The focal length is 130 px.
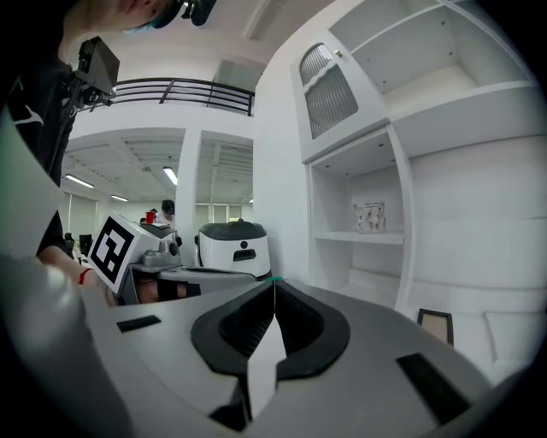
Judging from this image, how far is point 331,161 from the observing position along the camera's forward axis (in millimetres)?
377

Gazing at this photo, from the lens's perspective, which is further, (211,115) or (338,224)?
(211,115)

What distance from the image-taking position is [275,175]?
1.160 m

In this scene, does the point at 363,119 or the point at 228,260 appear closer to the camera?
the point at 363,119

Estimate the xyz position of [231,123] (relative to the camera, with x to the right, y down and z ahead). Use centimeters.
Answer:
(-65.9, -144.2, 164.3)

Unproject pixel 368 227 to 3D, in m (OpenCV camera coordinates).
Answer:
(0.247, 0.024, 0.296)

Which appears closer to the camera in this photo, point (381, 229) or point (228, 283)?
point (228, 283)

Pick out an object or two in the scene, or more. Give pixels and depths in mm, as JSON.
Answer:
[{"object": "cup", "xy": [369, 216], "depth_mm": 292}]

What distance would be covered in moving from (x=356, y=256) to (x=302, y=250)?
36.7 centimetres

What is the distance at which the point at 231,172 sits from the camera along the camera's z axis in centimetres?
318.5

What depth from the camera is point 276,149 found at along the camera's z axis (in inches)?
44.46

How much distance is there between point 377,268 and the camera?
1.381 feet

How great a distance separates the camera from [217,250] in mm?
820

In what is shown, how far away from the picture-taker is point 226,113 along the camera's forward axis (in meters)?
1.602

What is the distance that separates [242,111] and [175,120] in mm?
1193

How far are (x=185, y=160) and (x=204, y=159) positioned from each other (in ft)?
3.918

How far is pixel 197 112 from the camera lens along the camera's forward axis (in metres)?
1.398

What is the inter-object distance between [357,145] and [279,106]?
1.236 m
